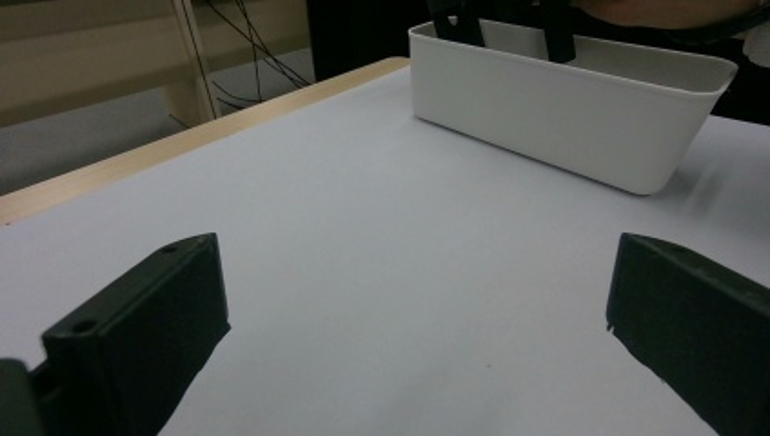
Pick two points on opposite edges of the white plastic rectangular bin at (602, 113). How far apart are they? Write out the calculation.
Actual size ≈ 25.6 cm
Edges: (414, 83), (699, 129)
Apparent size = √((699 - 414)² + (129 - 83)²) = 289 px
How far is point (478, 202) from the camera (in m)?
0.338
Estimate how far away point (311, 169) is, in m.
0.381
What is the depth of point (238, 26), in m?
1.548
